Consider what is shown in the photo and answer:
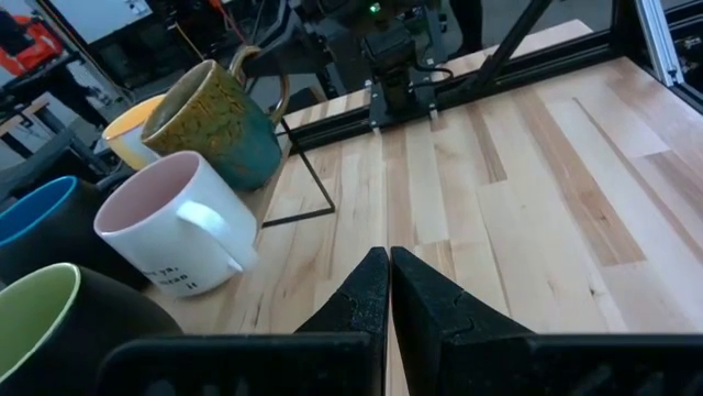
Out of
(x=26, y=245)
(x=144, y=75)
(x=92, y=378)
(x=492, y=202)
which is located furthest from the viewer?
(x=144, y=75)

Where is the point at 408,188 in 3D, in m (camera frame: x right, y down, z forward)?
(0.079, -0.018, 0.530)

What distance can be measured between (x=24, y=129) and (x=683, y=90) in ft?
14.495

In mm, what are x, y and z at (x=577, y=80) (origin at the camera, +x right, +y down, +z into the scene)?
(352, -190, 558)

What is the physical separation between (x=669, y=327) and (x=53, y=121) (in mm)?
4322

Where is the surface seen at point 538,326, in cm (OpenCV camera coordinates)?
(17.0, 11.6, 32.7)

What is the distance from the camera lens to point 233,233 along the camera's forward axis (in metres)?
0.266

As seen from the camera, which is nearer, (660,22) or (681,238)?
(681,238)

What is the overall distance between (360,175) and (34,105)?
374.4 cm

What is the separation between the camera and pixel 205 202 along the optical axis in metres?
0.269

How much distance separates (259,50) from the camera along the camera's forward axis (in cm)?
34.3

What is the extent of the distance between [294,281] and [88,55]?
5.583 m

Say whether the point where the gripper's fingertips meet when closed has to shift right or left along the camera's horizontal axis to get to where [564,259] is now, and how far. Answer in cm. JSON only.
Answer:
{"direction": "right", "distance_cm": 20.5}

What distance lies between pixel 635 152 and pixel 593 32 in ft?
0.978

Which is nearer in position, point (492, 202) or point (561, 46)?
point (492, 202)

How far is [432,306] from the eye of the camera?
69mm

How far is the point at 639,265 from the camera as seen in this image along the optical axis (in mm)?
330

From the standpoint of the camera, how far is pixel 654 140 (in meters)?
0.424

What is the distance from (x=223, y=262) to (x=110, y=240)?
0.251ft

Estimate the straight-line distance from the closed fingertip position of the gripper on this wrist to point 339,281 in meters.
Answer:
0.356

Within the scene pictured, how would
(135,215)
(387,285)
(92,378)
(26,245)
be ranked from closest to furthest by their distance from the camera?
(387,285) → (92,378) → (26,245) → (135,215)

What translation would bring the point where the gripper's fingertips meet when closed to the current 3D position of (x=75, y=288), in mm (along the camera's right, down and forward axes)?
(-156, 27, 73)

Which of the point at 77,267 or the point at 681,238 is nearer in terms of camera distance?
the point at 77,267

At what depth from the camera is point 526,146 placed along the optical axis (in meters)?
0.497

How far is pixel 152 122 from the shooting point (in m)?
0.322

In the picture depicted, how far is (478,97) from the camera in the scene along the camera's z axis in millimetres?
623

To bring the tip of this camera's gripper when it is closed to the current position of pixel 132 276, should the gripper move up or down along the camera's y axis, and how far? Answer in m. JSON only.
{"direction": "down", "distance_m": 0.050}
